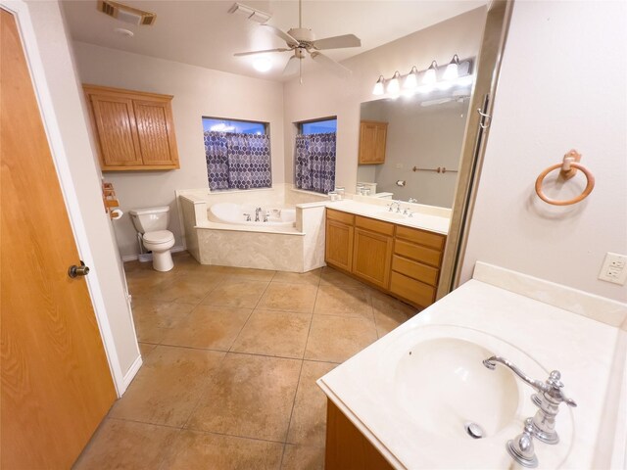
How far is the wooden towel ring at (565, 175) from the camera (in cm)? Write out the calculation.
Edges: (540, 200), (586, 167)
Real size ~ 22.2 cm
Size in the image = sqrt((586 - 540)**2 + (200 - 167)**2) = 57 px
Focal length ~ 250 px
Distance = focal length * real size / size in the image = 250 * 22.2 / 57 = 97.4 cm
